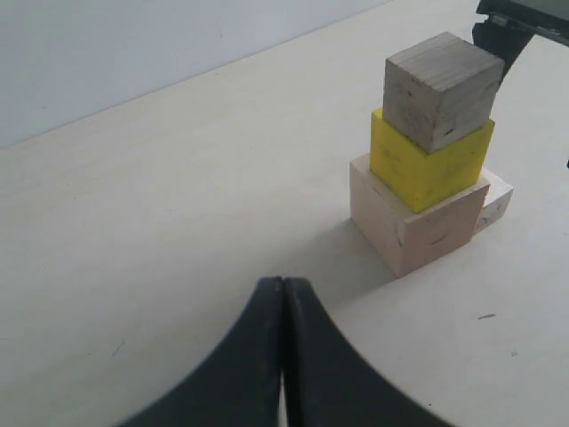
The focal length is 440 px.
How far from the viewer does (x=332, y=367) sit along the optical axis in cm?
7.5

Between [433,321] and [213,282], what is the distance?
192 mm

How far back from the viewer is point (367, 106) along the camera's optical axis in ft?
1.791

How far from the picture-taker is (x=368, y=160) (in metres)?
0.370

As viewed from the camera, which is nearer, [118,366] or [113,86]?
[118,366]

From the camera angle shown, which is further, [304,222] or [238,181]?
[238,181]

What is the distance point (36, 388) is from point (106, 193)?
210 millimetres

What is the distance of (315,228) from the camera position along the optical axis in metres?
0.431

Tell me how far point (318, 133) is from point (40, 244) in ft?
1.069

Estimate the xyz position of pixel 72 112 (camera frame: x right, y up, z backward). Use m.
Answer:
(-0.278, 0.108, -0.585)

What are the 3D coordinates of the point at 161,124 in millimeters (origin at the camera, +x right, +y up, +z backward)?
(-157, 90, -569)

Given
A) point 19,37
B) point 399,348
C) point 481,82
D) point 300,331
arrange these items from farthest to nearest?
point 19,37 → point 399,348 → point 481,82 → point 300,331

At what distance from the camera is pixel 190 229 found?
17.66 inches

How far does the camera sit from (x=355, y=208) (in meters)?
0.415

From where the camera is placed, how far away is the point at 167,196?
19.03 inches

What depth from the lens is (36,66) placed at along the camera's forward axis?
527 millimetres

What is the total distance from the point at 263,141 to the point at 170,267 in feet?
0.619

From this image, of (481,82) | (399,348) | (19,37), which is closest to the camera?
(481,82)

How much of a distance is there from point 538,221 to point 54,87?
564 mm

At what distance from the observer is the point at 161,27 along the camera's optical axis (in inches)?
22.32

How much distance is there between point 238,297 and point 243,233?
71mm

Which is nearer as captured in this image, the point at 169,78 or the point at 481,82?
the point at 481,82

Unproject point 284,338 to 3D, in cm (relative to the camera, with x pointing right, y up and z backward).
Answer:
(0.1, -3.3, -9.9)
